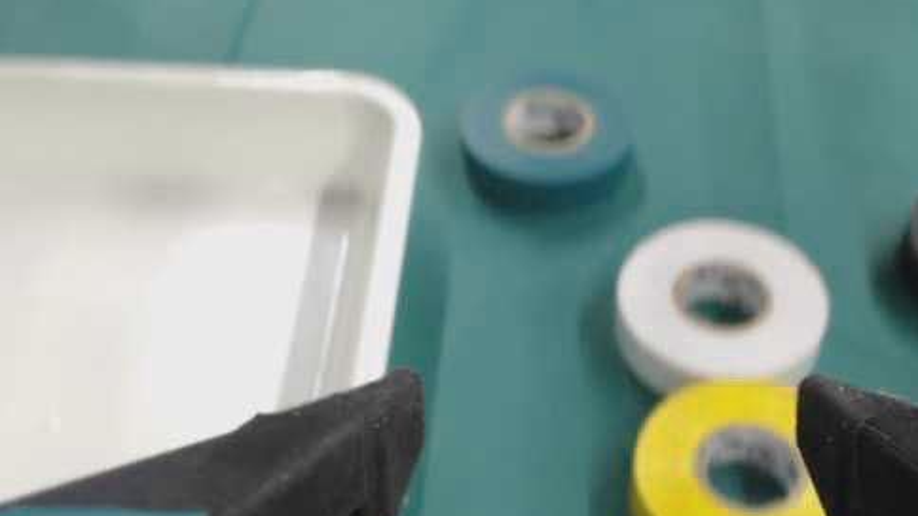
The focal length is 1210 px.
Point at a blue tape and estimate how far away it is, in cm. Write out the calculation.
Position in the image: (513, 175)
Endpoints: (463, 137), (628, 137)
Span in the image = 628 - 463 = 165 px
Real span ≈ 6.6 cm
Depth = focal length * real span / span in the image = 1210 * 6.6 / 165 = 48.4 cm
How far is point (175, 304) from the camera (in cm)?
43.6
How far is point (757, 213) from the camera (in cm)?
49.2
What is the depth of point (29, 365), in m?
0.413
